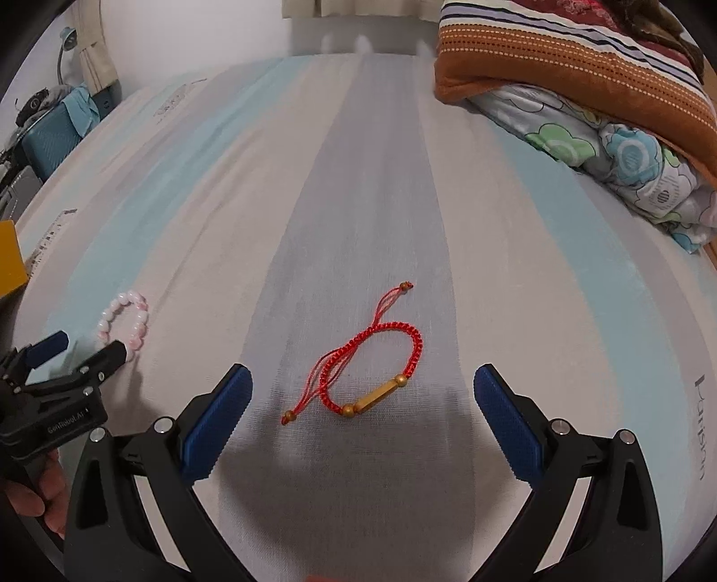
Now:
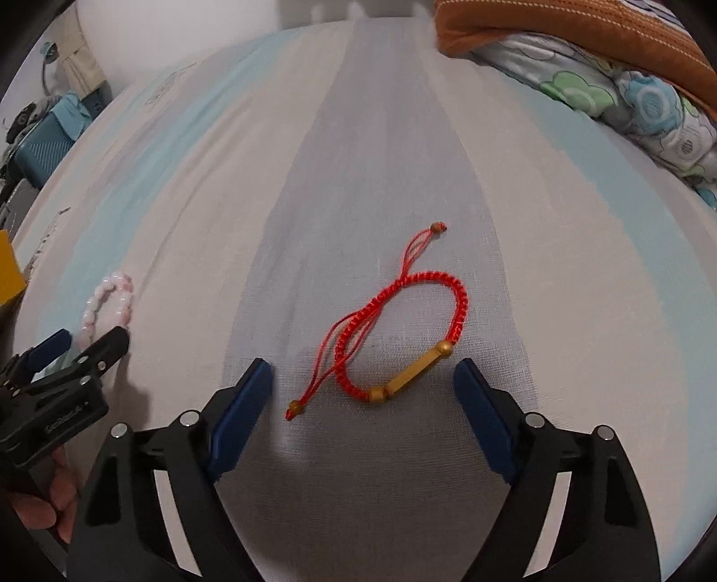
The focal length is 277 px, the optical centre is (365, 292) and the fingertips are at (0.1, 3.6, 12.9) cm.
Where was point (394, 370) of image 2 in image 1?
[363, 393]
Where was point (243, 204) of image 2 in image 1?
[250, 246]
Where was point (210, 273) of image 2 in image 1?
[221, 306]
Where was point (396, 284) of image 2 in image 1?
[368, 330]
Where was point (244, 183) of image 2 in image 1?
[252, 224]
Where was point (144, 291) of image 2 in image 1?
[159, 313]
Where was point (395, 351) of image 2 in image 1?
[364, 379]
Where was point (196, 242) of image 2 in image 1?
[208, 276]
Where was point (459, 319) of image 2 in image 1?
[414, 360]
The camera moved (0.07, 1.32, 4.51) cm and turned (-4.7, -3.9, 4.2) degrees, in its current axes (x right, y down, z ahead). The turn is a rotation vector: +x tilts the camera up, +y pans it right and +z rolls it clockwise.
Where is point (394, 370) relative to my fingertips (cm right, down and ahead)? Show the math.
In image 1: (363, 393)
Lens distortion: small
Corrected for the turn = (363, 393) rotated by (4.7, 3.9, -4.2) degrees = (388, 367)
Disparity in x = 388 - 394 = -6 px, too small to triangulate
Depth by eye ≈ 11.7 cm
Right of the camera = (x - centre x) × depth / focal length = (394 - 365) × 11.7 / 277 = 1.2 cm
Down from the camera = (y - centre y) × depth / focal length = (370 - 292) × 11.7 / 277 = 3.3 cm
From the fingertips = (right, down, depth) - fingertips = (1.2, 3.3, 11.7) - (0.1, 3.6, 12.9) = (1.1, -0.3, -1.2) cm
If I closed now, would that point be between the fingertips? yes
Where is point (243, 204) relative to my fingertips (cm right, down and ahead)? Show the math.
In image 1: (250, 246)
Lens distortion: too large to triangulate
Depth by eye ≈ 18.1 cm
Right of the camera ≈ -9.0 cm
Down from the camera ≈ -6.4 cm
From the fingertips = (right, down, depth) - fingertips = (-9.0, -6.4, 18.1) - (0.1, 3.6, 12.9) = (-9.1, -10.0, 5.2) cm
If I closed now, would that point be between the fingertips? no
